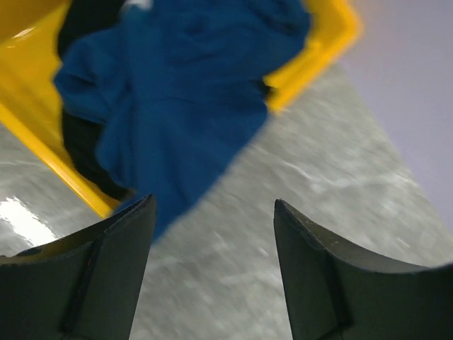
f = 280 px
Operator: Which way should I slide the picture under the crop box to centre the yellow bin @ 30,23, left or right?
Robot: right
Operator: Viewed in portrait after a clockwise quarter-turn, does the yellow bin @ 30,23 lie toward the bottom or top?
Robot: top
